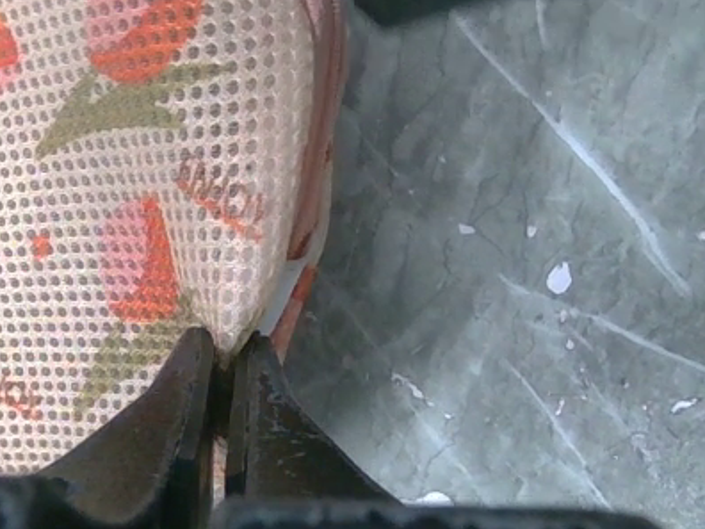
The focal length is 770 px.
Please determine how far apart the spot at [282, 207] and the spot at [702, 291] are.
Options: 20 cm | 14 cm
14 cm
how far between the spot at [682, 54] and the spot at [378, 449]
Options: 4 cm | 14 cm | 7 cm
14 cm
how far apart the spot at [453, 326] and the spot at [622, 241]
Options: 5 cm | 3 cm
5 cm
Estimate the distance from the camera to the spot at [622, 241].
Options: 34 cm | 9 cm | 14 cm | 22 cm
22 cm
What depth does the camera see the spot at [682, 54] at?
Options: 14 cm | 21 cm | 33 cm | 9 cm
21 cm
